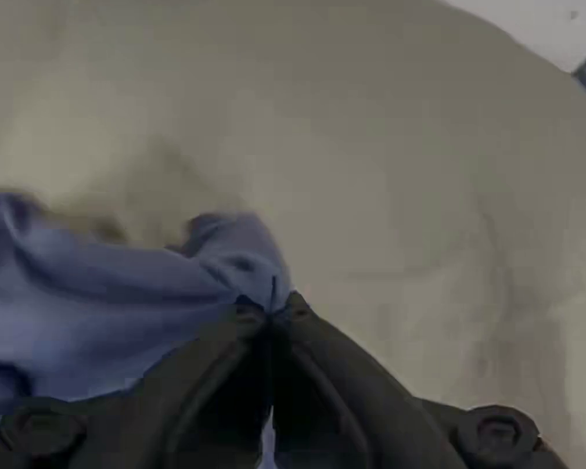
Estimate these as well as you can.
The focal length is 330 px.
<question>between pixel (369, 284) and pixel (375, 148) which is further from camera</question>
<answer>pixel (375, 148)</answer>
<question>Compute the norm of the vector from pixel (409, 103) to pixel (162, 59). [cm]</question>
<answer>36.5</answer>
<question>Can you see whether pixel (162, 59) or pixel (493, 213) is farther from the camera?</question>
<answer>pixel (493, 213)</answer>
<question>Tell me the distance from the viewpoint to pixel (380, 204). [cm]</question>
<answer>37.3</answer>
<question>Taking depth into account, what's the distance between pixel (380, 204) and pixel (493, 213) (cm)?</question>
<answer>20.1</answer>
<question>is pixel (409, 103) behind pixel (359, 321) depth-wise
Write 1 for yes and 0 for no.</question>
<answer>1</answer>
<question>Distance, pixel (359, 321) to pixel (369, 284) (cm)?</question>
<answer>4.0</answer>
